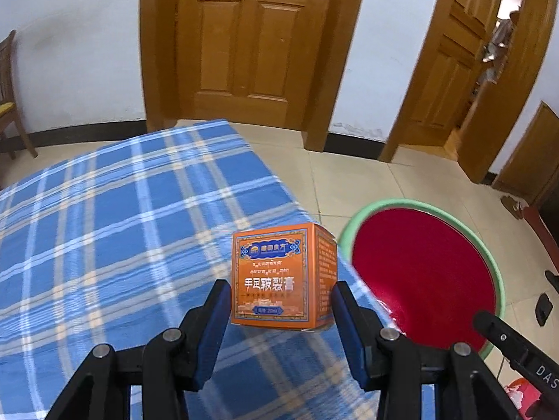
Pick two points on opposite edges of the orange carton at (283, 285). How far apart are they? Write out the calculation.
Actual size ~ 4.5 cm
Endpoints: (283, 328), (284, 226)
Apparent size = sqrt((284 - 283)**2 + (328 - 226)**2) = 102 px
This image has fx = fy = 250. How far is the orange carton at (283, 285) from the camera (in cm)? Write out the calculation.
Distance = focal length * actual size / apparent size = 250 * 4.5 / 102 = 11.0 cm
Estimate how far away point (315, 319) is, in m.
0.095
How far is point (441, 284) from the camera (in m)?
0.354
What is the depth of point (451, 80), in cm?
129.2
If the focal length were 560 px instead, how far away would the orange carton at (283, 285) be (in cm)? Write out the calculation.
Distance = focal length * actual size / apparent size = 560 * 4.5 / 102 = 24.7 cm
